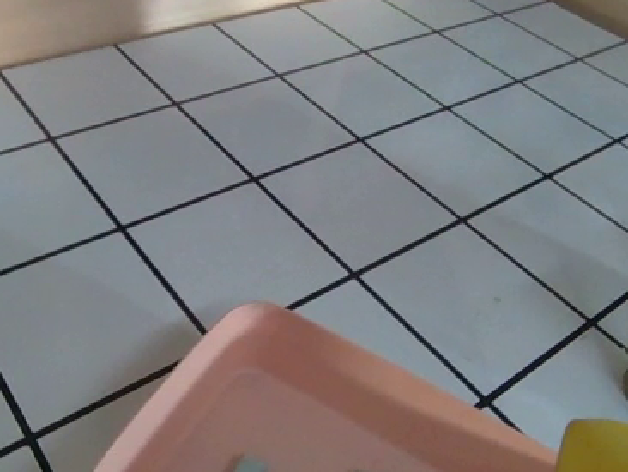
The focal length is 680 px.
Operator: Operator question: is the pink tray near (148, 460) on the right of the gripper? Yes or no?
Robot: No.
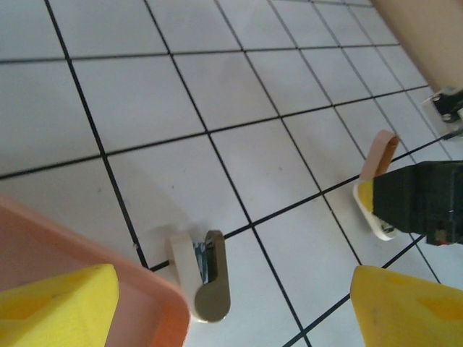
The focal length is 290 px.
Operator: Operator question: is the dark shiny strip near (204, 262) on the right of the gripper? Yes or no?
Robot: No.
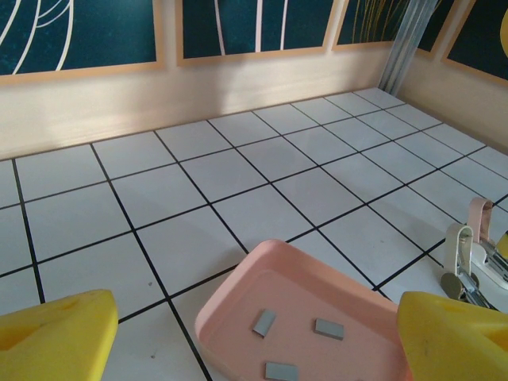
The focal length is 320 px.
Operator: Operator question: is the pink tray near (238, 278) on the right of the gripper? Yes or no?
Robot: No.
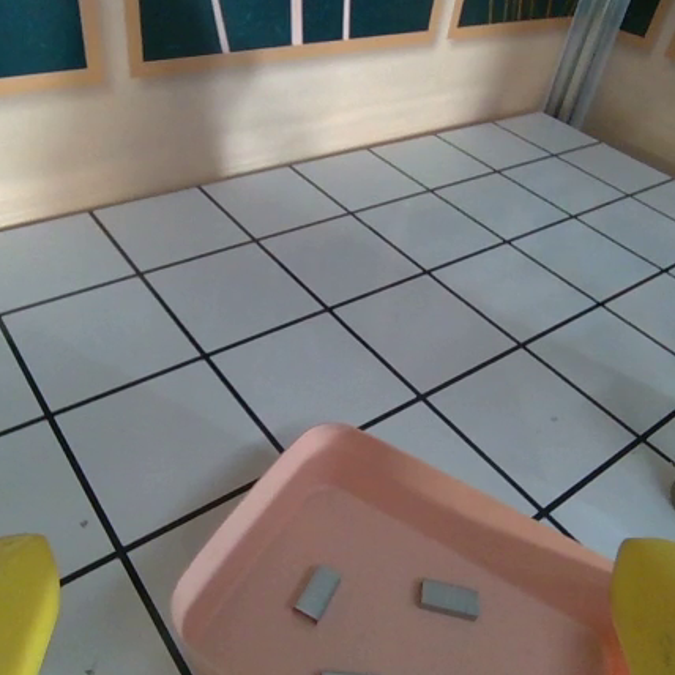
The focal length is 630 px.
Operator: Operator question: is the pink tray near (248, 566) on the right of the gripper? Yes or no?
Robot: No.
